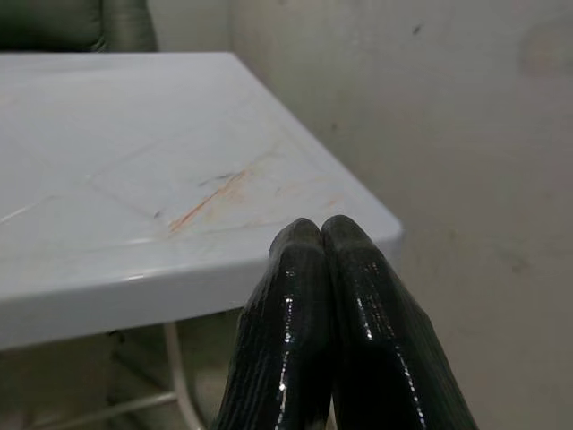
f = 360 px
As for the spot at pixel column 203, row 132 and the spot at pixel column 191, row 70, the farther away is the spot at pixel column 191, row 70.
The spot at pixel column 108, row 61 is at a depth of 81.9 cm.
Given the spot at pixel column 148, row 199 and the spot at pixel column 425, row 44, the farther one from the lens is the spot at pixel column 425, row 44.
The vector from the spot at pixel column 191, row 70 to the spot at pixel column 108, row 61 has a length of 21.1 cm.
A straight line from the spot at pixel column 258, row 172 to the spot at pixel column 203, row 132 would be 10.7 cm long.
